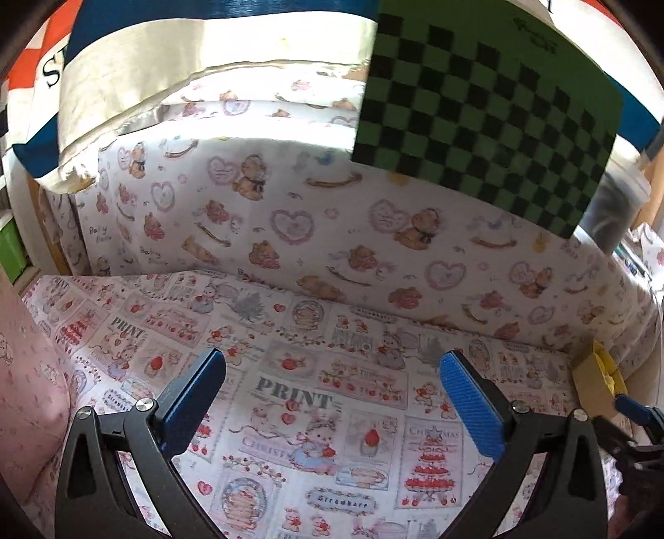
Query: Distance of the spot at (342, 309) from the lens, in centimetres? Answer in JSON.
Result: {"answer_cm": 23.8}
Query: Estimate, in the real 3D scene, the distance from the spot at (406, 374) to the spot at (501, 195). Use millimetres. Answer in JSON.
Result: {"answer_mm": 156}
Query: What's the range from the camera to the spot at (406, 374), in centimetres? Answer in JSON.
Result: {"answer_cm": 19.6}
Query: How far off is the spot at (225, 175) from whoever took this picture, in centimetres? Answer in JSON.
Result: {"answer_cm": 18.0}
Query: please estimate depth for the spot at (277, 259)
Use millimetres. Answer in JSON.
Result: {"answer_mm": 223}
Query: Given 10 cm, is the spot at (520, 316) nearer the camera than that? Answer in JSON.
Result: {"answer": false}
